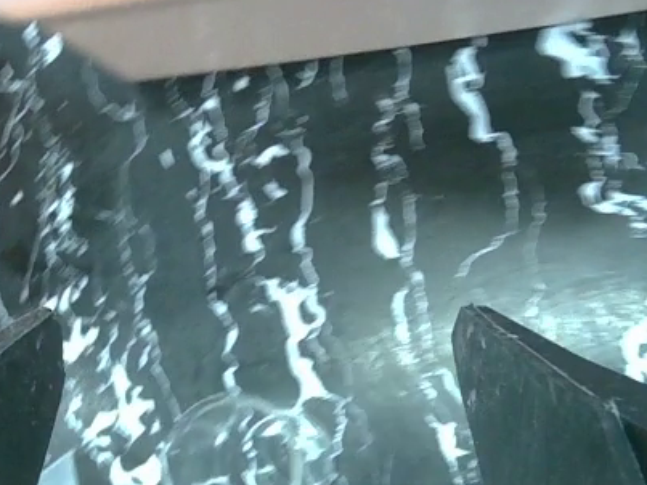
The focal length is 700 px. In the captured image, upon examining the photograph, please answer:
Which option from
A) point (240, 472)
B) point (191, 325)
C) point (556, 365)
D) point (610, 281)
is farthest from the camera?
point (191, 325)

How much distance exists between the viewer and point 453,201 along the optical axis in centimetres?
34.5

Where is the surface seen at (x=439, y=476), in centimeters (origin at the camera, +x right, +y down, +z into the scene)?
(5.1, 10.5, 31.8)

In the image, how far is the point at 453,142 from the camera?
35.2 cm

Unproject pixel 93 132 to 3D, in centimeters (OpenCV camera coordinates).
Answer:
(-13.8, -6.6, 40.8)

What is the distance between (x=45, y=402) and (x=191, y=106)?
0.941 feet

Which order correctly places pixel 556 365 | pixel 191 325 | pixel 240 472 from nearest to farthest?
pixel 556 365 → pixel 240 472 → pixel 191 325

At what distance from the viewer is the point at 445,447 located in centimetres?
32.1

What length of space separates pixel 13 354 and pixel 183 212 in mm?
269

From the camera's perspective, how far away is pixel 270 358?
0.350 meters

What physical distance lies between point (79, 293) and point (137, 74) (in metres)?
0.128

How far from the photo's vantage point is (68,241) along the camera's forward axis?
0.395 m

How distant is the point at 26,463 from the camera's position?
0.399ft

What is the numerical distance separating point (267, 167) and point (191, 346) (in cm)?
10.3

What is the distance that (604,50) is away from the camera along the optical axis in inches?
13.53

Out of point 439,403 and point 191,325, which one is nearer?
point 439,403

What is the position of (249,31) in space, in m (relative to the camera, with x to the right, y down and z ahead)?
(-0.037, -0.103, 0.336)

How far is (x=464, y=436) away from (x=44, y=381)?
0.229 meters

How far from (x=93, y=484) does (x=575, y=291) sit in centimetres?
25.8

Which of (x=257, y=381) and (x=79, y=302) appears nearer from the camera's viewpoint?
(x=257, y=381)

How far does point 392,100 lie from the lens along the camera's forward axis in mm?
365

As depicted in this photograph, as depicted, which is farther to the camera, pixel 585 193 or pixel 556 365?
pixel 585 193

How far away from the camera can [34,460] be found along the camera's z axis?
4.90 inches
